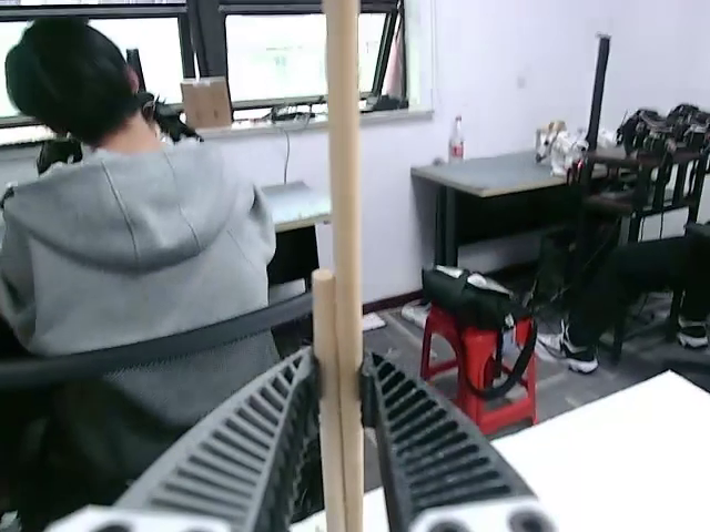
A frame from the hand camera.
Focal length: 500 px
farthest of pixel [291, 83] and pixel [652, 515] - Pixel [291, 83]
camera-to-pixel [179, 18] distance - 1.86 m
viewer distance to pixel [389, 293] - 2.59 m
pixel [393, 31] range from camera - 2.26 m
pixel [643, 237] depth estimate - 1.97 m
